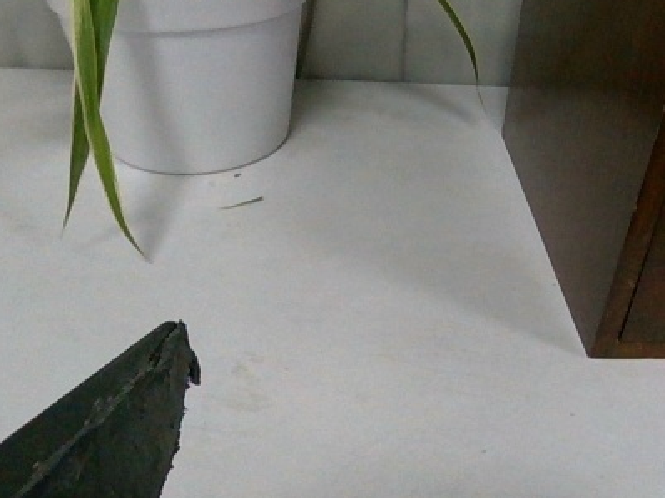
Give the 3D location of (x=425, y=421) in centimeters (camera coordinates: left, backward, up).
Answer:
(-4.2, -30.0, -7.8)

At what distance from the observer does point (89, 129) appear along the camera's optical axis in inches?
13.35

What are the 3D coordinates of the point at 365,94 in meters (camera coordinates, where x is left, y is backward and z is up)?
(-0.030, -0.598, 0.140)

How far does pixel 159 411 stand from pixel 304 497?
195 mm

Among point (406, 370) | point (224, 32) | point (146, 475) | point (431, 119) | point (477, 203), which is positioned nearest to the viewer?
point (146, 475)

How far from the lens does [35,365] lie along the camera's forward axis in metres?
0.331

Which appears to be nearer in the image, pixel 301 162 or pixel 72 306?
pixel 72 306

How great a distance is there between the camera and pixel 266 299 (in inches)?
14.52

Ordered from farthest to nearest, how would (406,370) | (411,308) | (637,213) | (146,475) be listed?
(411,308)
(406,370)
(637,213)
(146,475)

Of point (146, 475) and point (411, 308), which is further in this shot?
point (411, 308)

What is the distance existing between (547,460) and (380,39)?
16.04 inches

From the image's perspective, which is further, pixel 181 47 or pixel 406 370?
pixel 181 47

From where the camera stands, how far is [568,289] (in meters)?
0.359

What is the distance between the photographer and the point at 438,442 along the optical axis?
0.952 ft

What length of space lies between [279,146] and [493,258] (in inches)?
7.80

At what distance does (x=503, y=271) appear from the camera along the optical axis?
389 mm

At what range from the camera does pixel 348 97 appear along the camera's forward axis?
591mm

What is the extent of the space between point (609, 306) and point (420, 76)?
1.160 ft

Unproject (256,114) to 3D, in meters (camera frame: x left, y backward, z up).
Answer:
(0.051, -0.463, 0.093)

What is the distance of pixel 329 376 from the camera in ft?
1.057

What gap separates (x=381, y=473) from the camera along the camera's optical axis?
27.8 cm

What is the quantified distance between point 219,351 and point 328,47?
343mm

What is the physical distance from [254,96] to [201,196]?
0.076 metres
